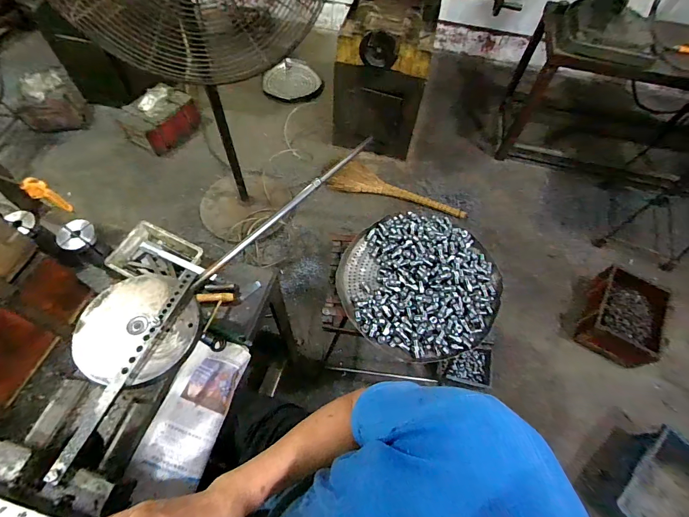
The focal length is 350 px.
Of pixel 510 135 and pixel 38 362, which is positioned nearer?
pixel 38 362

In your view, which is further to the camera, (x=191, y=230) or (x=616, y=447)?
(x=191, y=230)

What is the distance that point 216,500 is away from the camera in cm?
34.8

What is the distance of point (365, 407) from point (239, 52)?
3.410 feet

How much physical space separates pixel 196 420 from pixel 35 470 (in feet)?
0.709

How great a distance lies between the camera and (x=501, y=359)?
1.422 m

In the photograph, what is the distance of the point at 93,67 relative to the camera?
1.912 metres

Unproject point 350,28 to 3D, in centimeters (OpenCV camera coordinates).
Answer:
(2.8, -103.5, 155.4)

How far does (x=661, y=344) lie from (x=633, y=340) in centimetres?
12.1

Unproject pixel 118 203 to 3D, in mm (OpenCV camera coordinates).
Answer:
(-1246, -303, 1899)

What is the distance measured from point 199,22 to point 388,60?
0.816 m

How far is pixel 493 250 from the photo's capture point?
77.00 inches

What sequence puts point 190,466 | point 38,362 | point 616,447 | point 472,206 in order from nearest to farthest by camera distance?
point 190,466, point 38,362, point 616,447, point 472,206

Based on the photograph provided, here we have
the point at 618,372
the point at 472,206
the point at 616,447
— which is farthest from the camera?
the point at 472,206

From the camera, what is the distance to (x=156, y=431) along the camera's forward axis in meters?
0.595

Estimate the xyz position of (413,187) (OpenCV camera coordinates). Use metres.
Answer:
(0.401, -0.413, 2.018)

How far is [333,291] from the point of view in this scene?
0.859m

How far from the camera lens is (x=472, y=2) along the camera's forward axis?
230.1 centimetres

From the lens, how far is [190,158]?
200.8 centimetres

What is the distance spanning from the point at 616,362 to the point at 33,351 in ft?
6.465

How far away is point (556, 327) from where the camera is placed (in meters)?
1.558

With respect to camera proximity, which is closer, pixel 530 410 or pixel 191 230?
pixel 530 410

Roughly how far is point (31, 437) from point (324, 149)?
6.272ft
